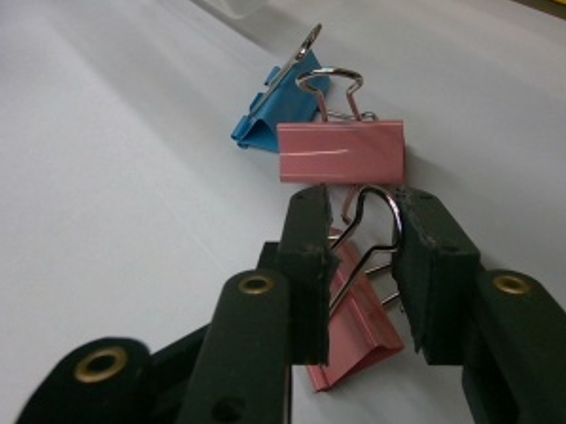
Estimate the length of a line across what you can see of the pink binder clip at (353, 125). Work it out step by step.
True size ≈ 3.9 cm
Edges: (279, 125), (402, 125)
Size in the image = 402 − 279 = 123 px
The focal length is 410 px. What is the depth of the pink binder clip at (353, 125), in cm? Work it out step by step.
Depth = focal length × true size ÷ size in the image = 410 × 3.9 ÷ 123 = 13.0 cm
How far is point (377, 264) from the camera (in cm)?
11.5
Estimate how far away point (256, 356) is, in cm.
5.4
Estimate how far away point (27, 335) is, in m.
0.143
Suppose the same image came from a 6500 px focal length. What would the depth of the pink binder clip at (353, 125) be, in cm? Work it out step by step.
Depth = focal length × true size ÷ size in the image = 6500 × 3.9 ÷ 123 = 206.1 cm
